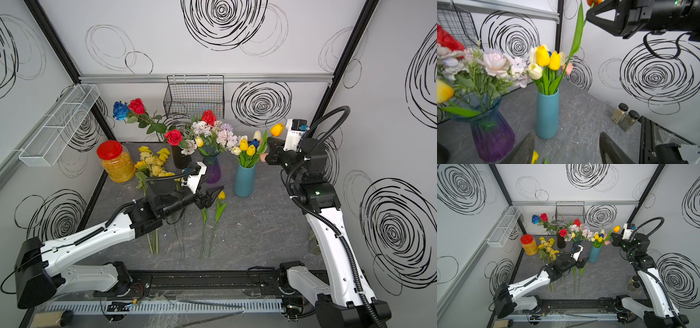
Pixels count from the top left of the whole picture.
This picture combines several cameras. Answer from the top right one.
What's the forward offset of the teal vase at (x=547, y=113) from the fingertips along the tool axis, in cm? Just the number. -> 17.5
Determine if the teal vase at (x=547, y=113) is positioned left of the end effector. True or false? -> True
